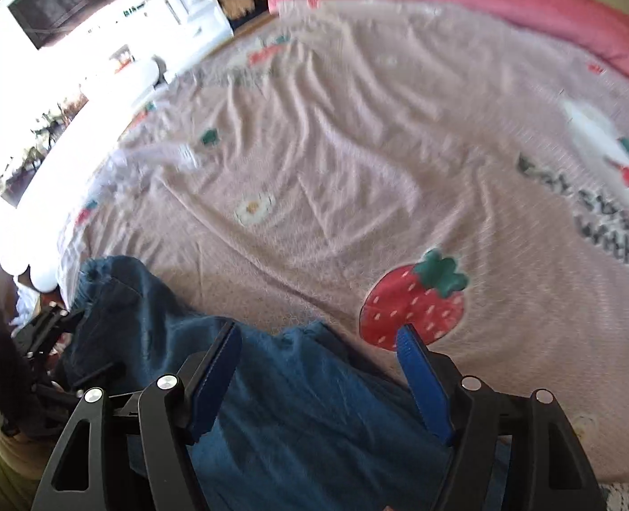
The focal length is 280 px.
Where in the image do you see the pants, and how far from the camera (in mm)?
(303, 411), 124 mm

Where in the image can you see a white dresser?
(187,4)

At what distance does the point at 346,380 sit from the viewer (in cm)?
12.4

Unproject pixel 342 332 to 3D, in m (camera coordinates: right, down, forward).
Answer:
(0.017, 0.046, 0.160)

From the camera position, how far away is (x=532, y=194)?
0.153 m

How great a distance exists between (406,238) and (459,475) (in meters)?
0.152

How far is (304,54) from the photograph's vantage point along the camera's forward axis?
343mm

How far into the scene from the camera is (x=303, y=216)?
210 millimetres

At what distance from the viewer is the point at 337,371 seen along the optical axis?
0.417 feet

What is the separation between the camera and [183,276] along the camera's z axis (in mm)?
220

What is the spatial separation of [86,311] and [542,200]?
1.232 ft

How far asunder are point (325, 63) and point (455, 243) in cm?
30.3

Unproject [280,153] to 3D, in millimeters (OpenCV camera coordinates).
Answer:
(-33, -98, 250)

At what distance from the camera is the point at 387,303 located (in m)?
0.161

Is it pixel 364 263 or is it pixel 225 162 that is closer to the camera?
pixel 364 263

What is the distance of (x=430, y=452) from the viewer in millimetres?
97

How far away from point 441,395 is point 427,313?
88 millimetres

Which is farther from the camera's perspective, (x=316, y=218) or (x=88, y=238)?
(x=88, y=238)

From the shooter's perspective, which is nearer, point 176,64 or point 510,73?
point 510,73
